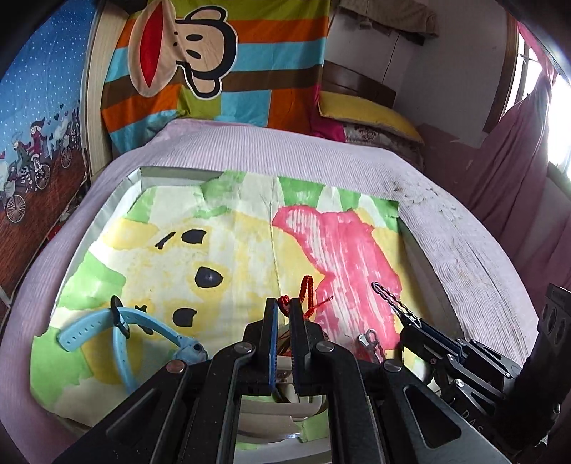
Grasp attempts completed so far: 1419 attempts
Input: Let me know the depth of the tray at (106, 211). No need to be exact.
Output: About 15 centimetres
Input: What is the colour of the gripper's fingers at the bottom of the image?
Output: Black
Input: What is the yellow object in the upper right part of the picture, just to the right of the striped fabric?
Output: It appears to be a yellow cushion or pillow.
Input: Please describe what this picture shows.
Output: The picture shows a black robotic gripper over a colourfully patterned tray holding several small items, which rests on a pale fabric-covered surface in a room with striped fabric, a yellow cushion and curtains.
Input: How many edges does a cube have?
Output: A cube has twelve edges.
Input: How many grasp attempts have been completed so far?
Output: 1419 attempts
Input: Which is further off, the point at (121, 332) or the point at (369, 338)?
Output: The point at (369, 338)
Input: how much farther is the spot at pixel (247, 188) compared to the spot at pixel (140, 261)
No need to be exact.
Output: About 7 centimetres
